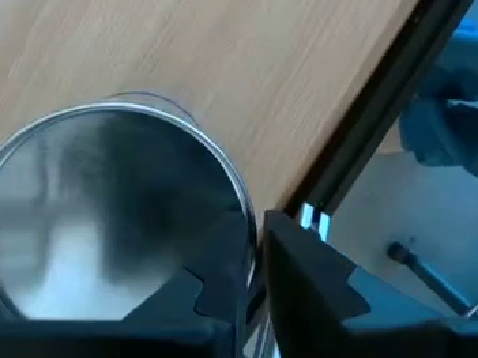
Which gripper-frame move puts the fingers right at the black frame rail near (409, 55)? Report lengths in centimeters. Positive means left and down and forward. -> -10.0, -2.3, 15.0
